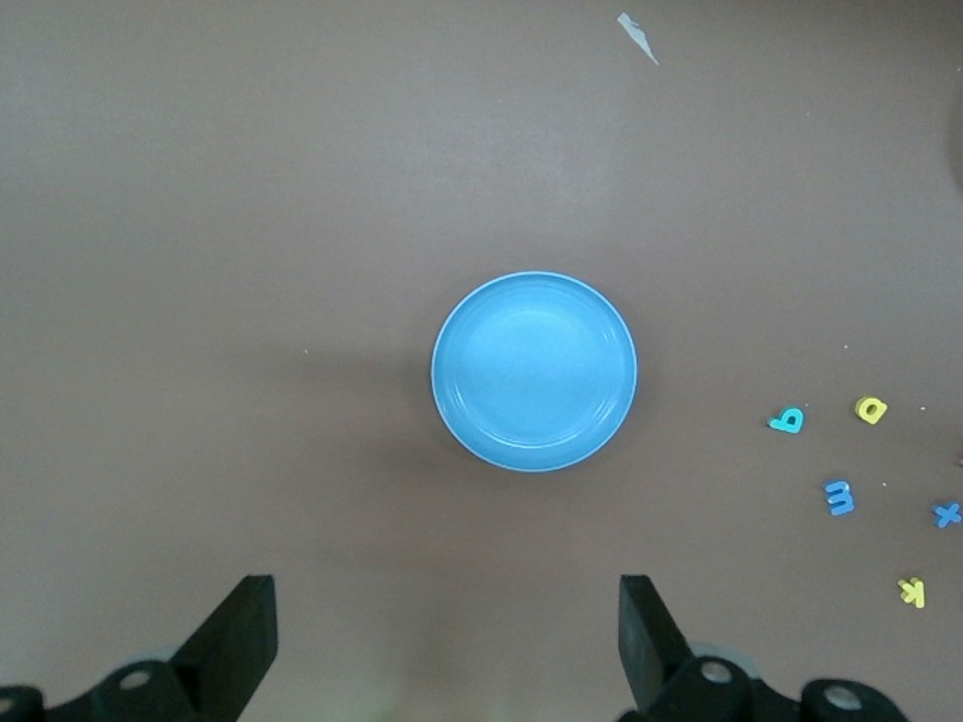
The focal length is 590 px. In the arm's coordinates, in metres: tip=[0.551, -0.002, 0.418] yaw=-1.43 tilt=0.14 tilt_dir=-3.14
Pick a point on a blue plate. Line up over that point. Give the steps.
Blue plate: pixel (533, 361)
Where the gripper would land: (483, 335)
Error right in the image ≈ 0.049 m
Error up in the image ≈ -0.028 m
Image right, in the arm's axes = (cos(yaw), sin(yaw)) = (cos(-1.43), sin(-1.43)) = (0.140, -0.990)
Image up, in the arm's axes = (-sin(yaw), cos(yaw)) = (0.990, 0.140)
Move = error right × image right + error up × image up = 0.049 × (0.140, -0.990) + (-0.028) × (0.990, 0.140) = (-0.021, -0.052) m
Goal = tip + move = (0.551, -0.002) + (-0.021, -0.052) = (0.530, -0.054) m
Length of the move = √((-0.021)² + (-0.052)²) = 0.056 m
Lined up before the move (within 0.02 m)? 0.056 ≥ 0.02, so no
